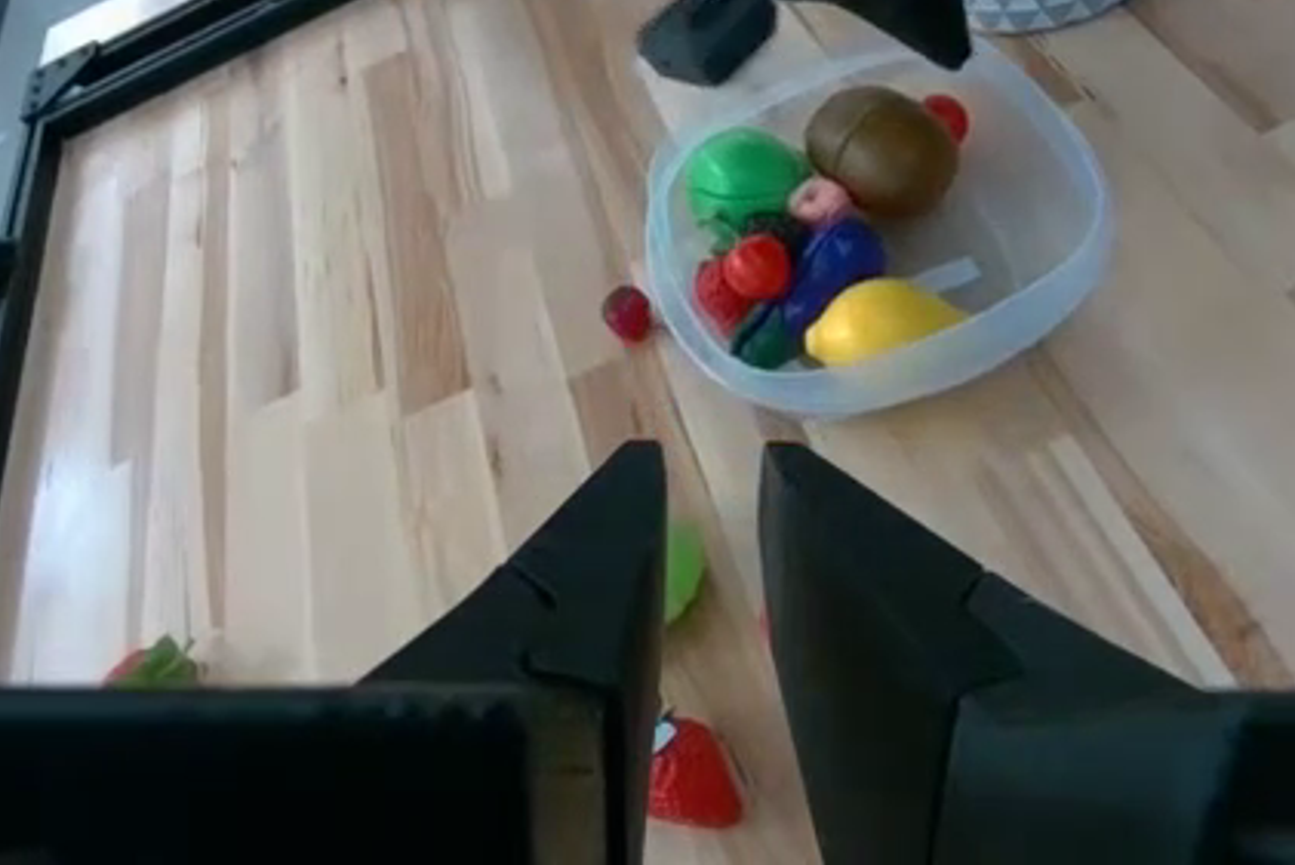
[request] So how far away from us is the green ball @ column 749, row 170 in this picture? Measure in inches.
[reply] Approximately 16.5 inches.
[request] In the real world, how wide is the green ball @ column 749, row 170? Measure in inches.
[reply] The green ball @ column 749, row 170: about 2.0 inches.
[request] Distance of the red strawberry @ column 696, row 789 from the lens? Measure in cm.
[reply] About 31.0 centimeters.
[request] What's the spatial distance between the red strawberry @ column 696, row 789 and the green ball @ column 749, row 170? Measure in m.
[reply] Best guess: 0.237 meters.
